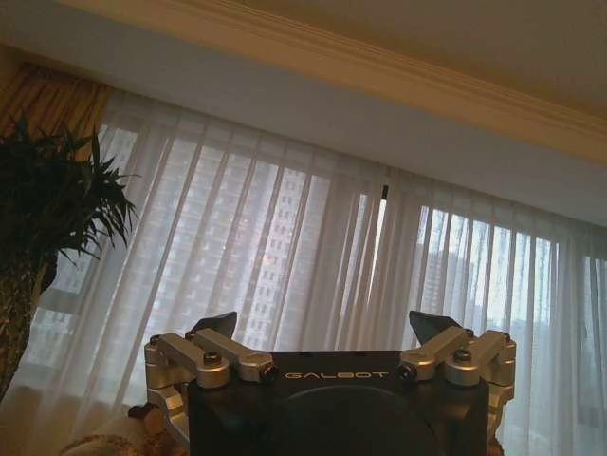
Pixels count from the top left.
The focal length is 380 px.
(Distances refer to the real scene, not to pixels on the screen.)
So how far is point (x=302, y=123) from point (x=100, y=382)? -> 1.85m.
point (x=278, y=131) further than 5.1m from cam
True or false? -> False.
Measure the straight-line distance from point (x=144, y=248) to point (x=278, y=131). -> 1.09m.
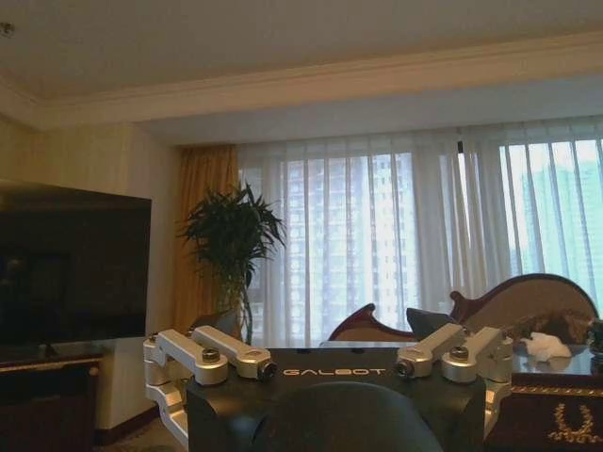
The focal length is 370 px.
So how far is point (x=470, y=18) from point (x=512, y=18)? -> 0.22m.
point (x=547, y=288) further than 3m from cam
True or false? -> False.
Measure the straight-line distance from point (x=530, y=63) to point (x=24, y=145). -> 3.53m.
